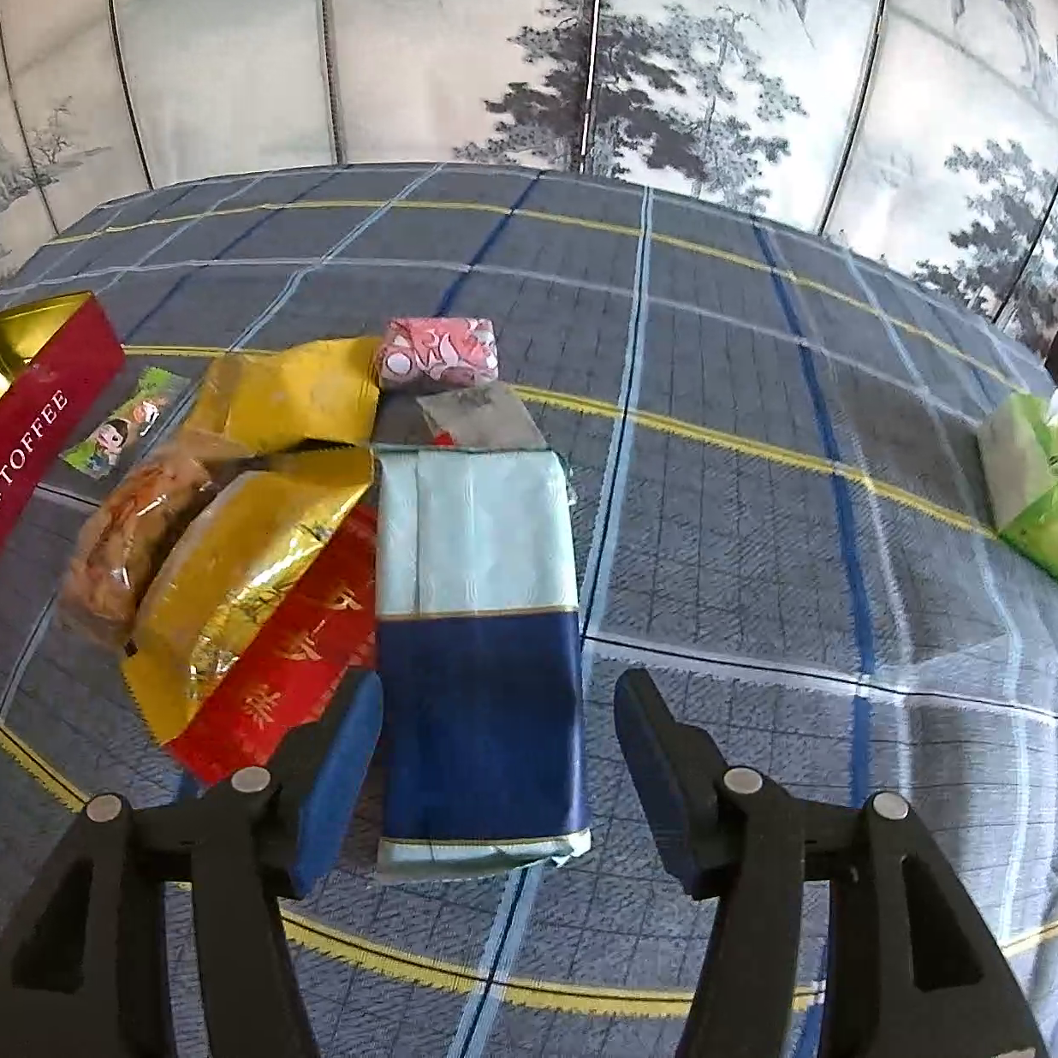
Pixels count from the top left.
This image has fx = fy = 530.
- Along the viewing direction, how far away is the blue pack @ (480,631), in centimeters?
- ~13.3 cm
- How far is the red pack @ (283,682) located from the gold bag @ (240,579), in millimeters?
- ~32 mm
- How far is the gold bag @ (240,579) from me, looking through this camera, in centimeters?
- ~13.2 cm
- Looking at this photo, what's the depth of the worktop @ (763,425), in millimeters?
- ~223 mm
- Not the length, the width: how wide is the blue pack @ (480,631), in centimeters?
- ~5.2 cm
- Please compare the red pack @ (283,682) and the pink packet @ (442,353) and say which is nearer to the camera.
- the red pack
